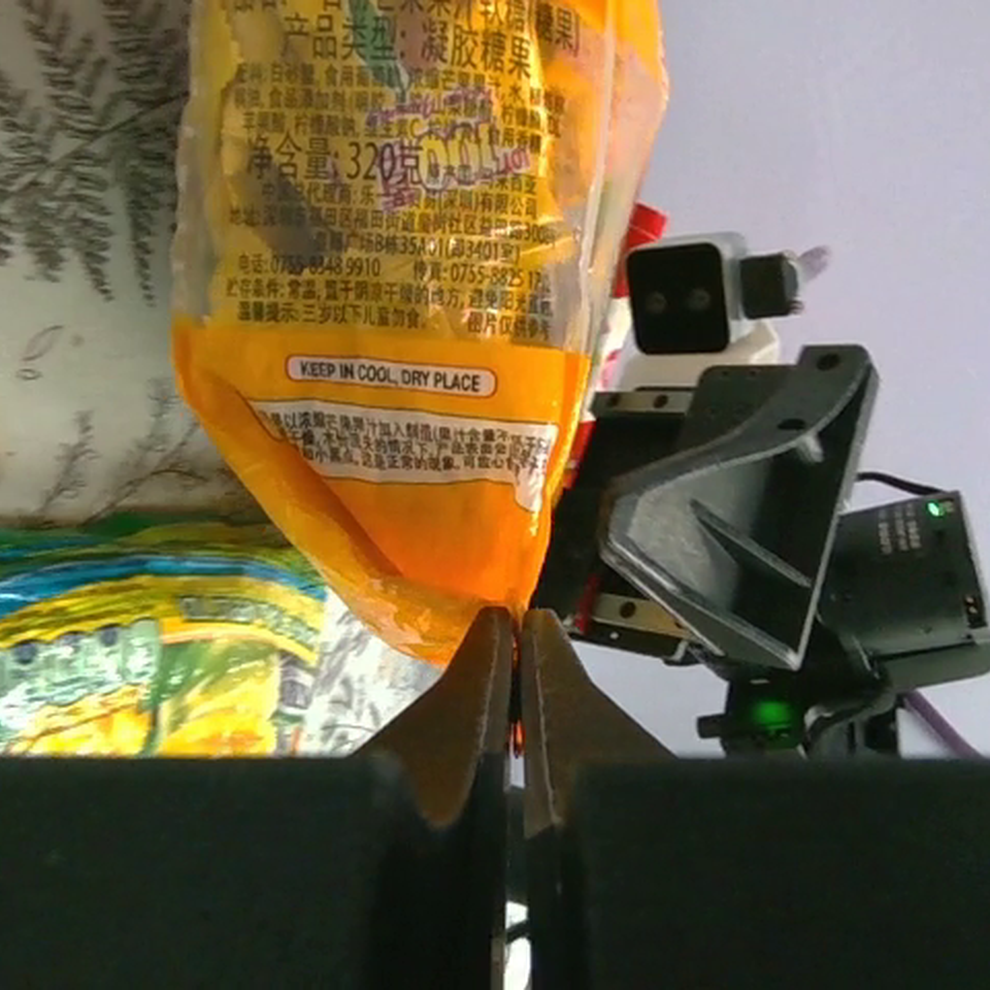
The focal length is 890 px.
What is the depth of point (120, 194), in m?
0.167
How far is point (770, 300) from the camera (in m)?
0.322
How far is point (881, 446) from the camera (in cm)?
69.0
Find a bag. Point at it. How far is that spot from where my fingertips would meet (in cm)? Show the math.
Where the fingertips would meet: at (521, 616), depth ≈ 14.9 cm
Bag: at (417, 143), depth ≈ 12.4 cm
Ahead = object depth - fingertip depth = 12.4 - 14.9 = -2.5 cm
Right of the fingertips ≈ -1.4 cm
Down from the fingertips ≈ -6.9 cm
Total distance = √(ahead² + right² + down²) = √((-2.5)² + (-1.4)² + (-6.9)²) = 7.5 cm
